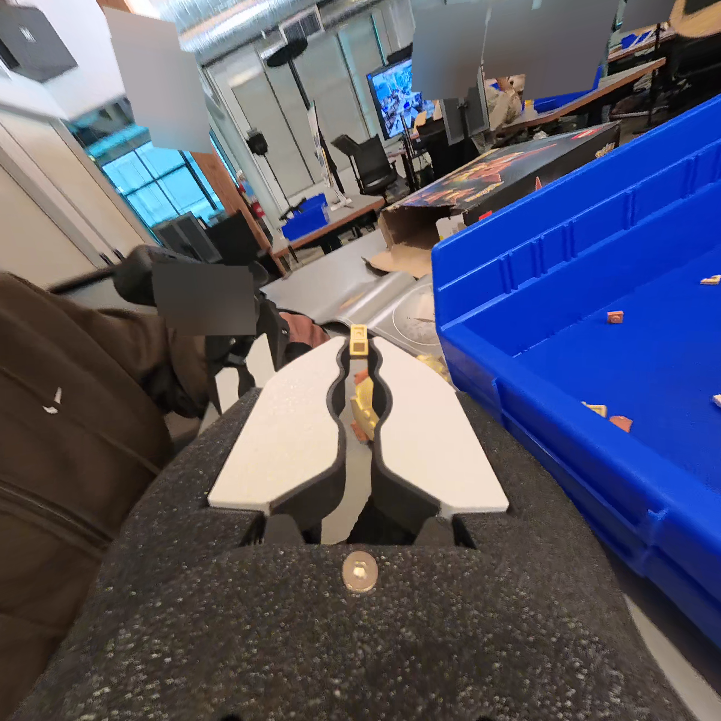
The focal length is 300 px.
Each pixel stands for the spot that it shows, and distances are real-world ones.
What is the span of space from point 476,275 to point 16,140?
13.713 ft

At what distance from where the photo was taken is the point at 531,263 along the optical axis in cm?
20.1

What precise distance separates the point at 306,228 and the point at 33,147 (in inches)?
113.56

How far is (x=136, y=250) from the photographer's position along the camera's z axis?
208mm

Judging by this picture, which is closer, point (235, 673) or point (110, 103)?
point (235, 673)

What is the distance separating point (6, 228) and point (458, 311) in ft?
11.069

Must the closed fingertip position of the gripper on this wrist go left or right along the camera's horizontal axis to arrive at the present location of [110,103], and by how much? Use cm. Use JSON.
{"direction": "left", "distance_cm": 276.2}

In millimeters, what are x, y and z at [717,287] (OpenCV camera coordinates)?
(239, -49, 203)

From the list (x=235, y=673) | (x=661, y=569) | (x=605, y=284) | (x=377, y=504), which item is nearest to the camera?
(x=235, y=673)

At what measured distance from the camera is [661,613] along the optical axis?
0.124 meters

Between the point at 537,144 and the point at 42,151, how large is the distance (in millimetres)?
4197

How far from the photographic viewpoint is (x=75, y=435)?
27.6 cm

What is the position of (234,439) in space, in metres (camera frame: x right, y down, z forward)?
(-0.032, 0.020, 0.077)

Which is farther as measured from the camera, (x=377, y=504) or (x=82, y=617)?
(x=377, y=504)

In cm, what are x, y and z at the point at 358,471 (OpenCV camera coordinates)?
(-0.2, 8.8, 23.9)

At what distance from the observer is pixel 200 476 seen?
0.068m

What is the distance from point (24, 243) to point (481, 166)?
3.212 m

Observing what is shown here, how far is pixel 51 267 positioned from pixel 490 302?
3.364 m

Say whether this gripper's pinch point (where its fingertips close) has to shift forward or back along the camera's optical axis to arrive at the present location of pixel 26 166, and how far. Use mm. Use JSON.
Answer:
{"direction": "forward", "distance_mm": 2275}

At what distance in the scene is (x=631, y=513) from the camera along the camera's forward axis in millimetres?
104

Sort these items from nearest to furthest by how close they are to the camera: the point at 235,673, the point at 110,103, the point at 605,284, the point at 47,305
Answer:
the point at 235,673, the point at 605,284, the point at 47,305, the point at 110,103

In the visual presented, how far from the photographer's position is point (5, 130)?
2418mm

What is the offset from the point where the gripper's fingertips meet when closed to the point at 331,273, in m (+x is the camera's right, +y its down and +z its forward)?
(-0.065, -0.191, 0.547)

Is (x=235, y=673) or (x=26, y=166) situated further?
(x=26, y=166)

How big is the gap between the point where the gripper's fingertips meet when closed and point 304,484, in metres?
0.086

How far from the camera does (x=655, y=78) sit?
259.7cm

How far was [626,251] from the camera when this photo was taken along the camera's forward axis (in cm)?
21.2
